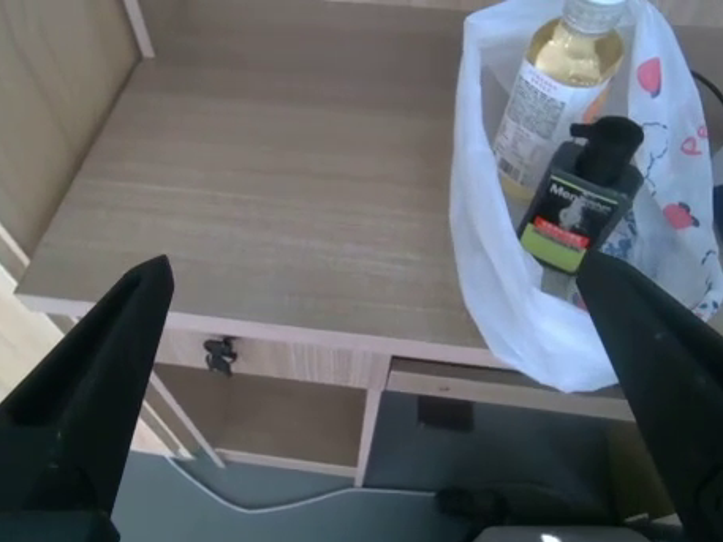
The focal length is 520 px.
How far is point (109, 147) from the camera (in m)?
0.509
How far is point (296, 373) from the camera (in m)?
0.518
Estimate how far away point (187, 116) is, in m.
0.535
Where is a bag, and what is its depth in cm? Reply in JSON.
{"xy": [537, 331], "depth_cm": 32.1}
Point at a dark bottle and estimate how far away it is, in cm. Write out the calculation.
Location: (589, 187)
Edges: (545, 171), (626, 211)
Span in pixels = sqrt((626 - 545)^2 + (211 - 171)^2) = 90 px
Real span ≈ 6.2 cm
Distance = focal length * real span / span in pixels = 520 * 6.2 / 90 = 35.8 cm
